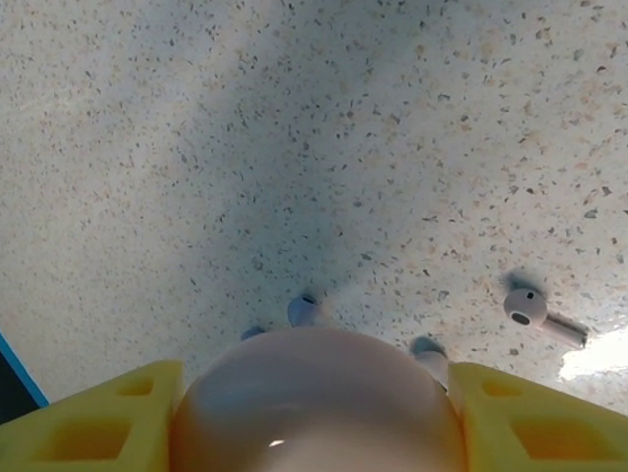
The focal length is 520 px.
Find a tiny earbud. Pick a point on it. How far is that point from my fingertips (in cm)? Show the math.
Where the fingertips would meet: at (320, 392), depth ≈ 9.3 cm
Tiny earbud: at (526, 306), depth ≈ 19.0 cm
Ahead = object depth - fingertip depth = 19.0 - 9.3 = 9.7 cm
Right of the fingertips ≈ 7.8 cm
Down from the fingertips ≈ 0.5 cm
Total distance = sqrt(ahead^2 + right^2 + down^2) = sqrt(9.7^2 + 7.8^2 + 0.5^2) = 12.5 cm
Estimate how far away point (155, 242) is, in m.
0.335
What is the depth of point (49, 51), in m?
0.322
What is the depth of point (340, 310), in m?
0.262
